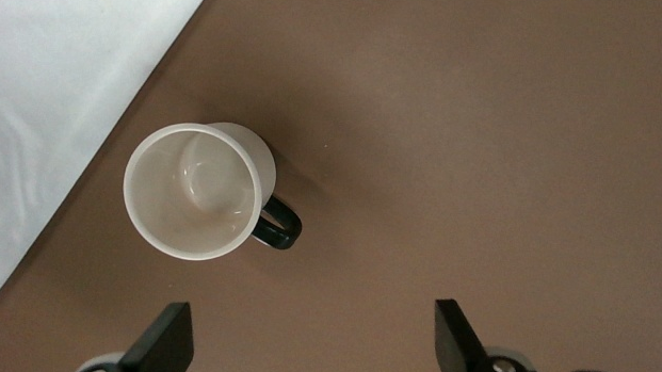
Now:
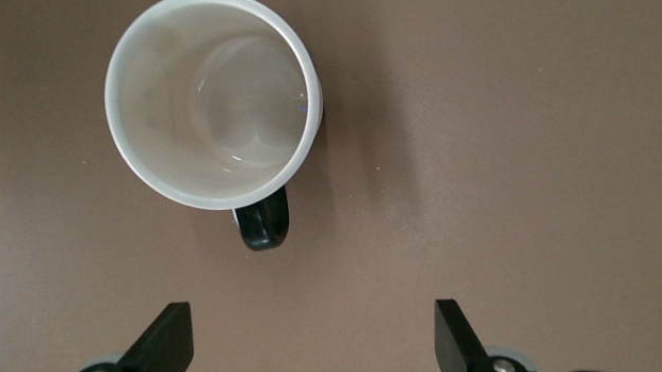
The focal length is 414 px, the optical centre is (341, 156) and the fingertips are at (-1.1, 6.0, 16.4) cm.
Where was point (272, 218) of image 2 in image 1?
[286, 226]
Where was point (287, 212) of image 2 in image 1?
[295, 216]
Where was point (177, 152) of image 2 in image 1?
[205, 233]
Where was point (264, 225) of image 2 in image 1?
[280, 231]
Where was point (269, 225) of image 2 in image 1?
[285, 230]
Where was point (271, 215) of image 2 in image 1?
[283, 225]
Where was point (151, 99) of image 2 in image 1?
[167, 217]
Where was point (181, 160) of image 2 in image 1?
[209, 235]
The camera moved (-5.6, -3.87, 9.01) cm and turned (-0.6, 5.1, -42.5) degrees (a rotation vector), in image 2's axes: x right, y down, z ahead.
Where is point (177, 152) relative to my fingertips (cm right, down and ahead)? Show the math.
Same point in image 1: (205, 233)
Lens distortion: small
With the camera's turn undone = (205, 233) rotated by (0.6, -5.1, 42.5) degrees = (150, 102)
Shift in y = 102 − 152 = -50 px
Pixels from centre = 102 − 156 = -54 px
Depth = (focal length × move down − pixels from centre × move ahead) / shift = (414 × (-3.87) − (-54) × 9.01) / (-50) = (-1602.18 − (-486.54)) / (-50) = -1115.64 / (-50) = 22.3 cm
Right of the camera = (x − centre x) × depth / focal length = (177 − 341) × 22.3 / 414 = -8.8 cm
Down from the camera = (y − centre y) × depth / focal length = (152 − 156) × 22.3 / 414 = -0.2 cm
Offset = (right, down, depth) − fingertips = (-8.8, -0.2, 22.3) − (-1.1, 6.0, 16.4) = (-7.7, -6.2, 5.9) cm
Would closing now pinch that exact spot? no
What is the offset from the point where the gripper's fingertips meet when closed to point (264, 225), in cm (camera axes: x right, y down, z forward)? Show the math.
Same point in image 1: (280, 231)
Lens distortion: small
With the camera's turn undone = (280, 231) rotated by (0.6, -5.1, 42.5) degrees = (211, 153)
Shift in y = 153 − 225 = -72 px
Pixels from centre = 153 − 156 = -3 px
Depth = (focal length × move down − pixels from centre × move ahead) / shift = (414 × (-3.87) − (-3) × 9.01) / (-72) = (-1602.18 − (-27.03)) / (-72) = -1575.15 / (-72) = 21.9 cm
Right of the camera = (x − centre x) × depth / focal length = (264 − 341) × 21.9 / 414 = -4.1 cm
Down from the camera = (y − centre y) × depth / focal length = (225 − 156) × 21.9 / 414 = 3.6 cm
Offset = (right, down, depth) − fingertips = (-4.1, 3.6, 21.9) − (-1.1, 6.0, 16.4) = (-3.0, -2.4, 5.5) cm
Would closing now pinch that exact spot? no
